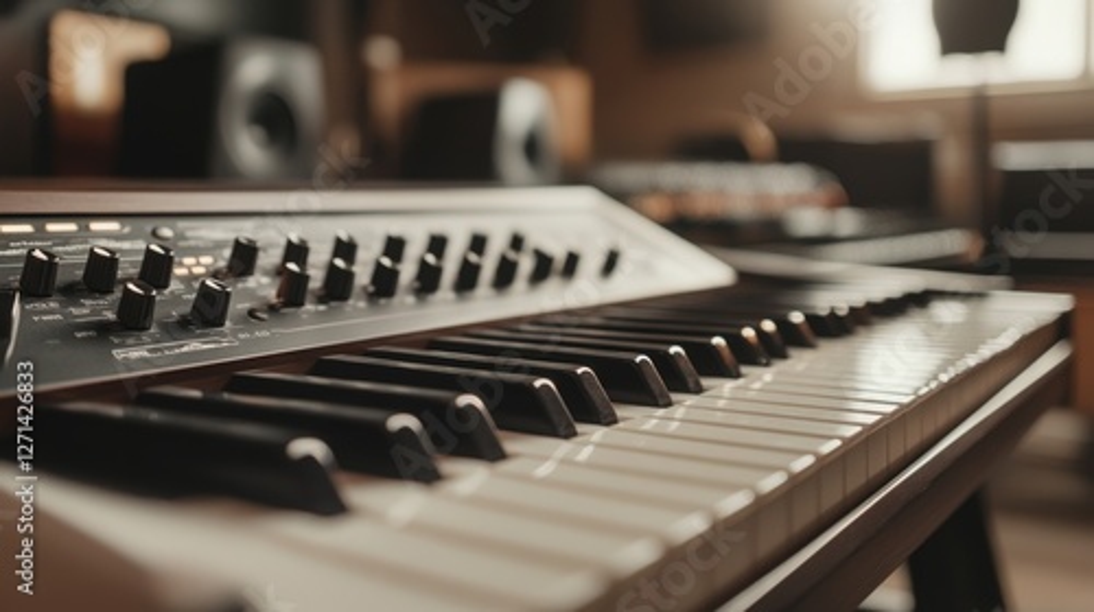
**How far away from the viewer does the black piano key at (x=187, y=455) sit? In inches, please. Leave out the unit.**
11.3

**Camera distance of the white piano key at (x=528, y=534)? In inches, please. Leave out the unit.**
10.4

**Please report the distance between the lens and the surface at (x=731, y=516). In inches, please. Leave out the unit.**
11.1

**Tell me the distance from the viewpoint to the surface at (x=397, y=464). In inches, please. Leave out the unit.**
11.6

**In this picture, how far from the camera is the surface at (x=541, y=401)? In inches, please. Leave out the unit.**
13.1

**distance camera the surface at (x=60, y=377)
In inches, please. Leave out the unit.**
12.9

